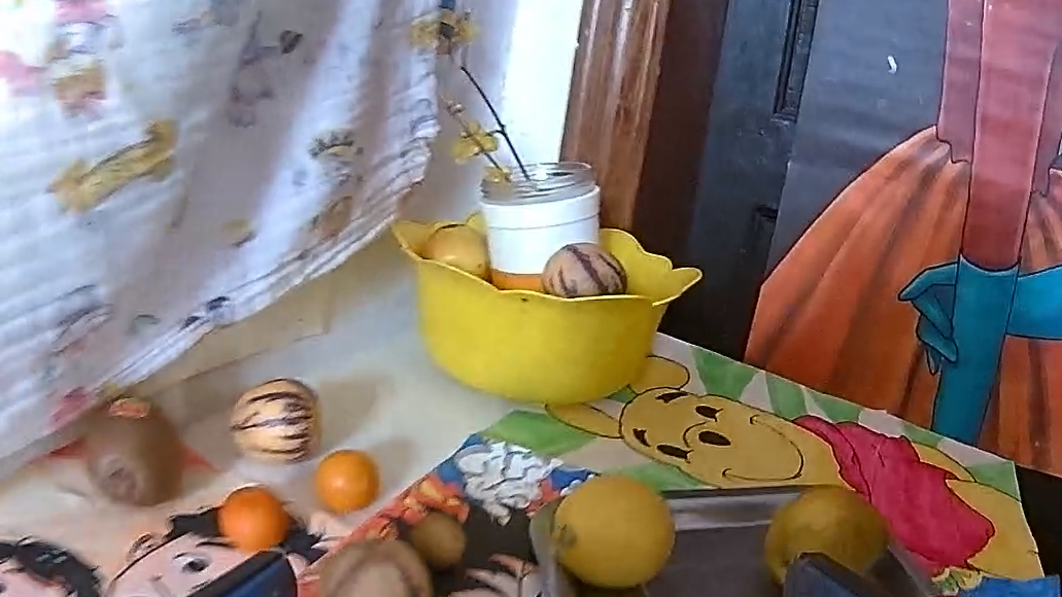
Suppose this picture is shown in an ordinary, unmirrored preview. Does the round yellow lemon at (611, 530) appear on the right or left side of the striped melon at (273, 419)? -> Right
To drag the striped melon toward the middle of the image, which side of it do you hold, left or right? -> Right
If y counts upward from the bottom of the image, does max(y of the striped melon, y of the round yellow lemon) equal the y of the striped melon? -> Yes
